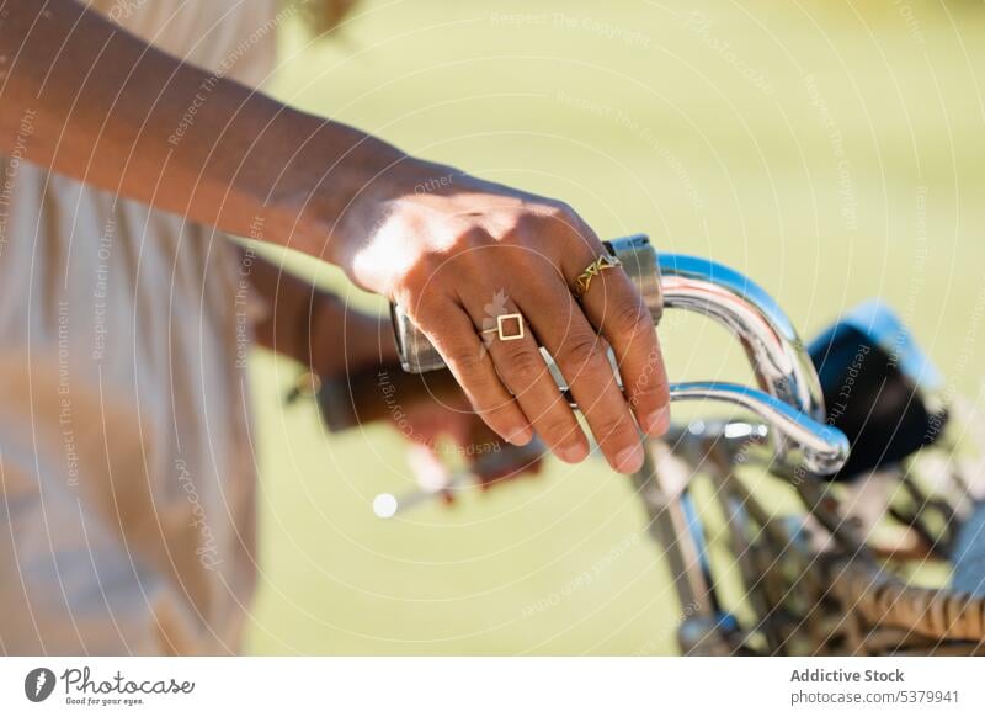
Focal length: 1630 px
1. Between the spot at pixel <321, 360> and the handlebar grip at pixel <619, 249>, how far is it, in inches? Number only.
12.3
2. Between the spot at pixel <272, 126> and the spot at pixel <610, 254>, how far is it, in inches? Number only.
6.4
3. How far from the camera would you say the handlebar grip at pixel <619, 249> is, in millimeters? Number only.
678
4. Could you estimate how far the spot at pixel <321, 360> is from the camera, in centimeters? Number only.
94.6
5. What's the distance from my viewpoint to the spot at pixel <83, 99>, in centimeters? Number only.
71.8
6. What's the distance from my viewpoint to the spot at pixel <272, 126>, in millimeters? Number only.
715
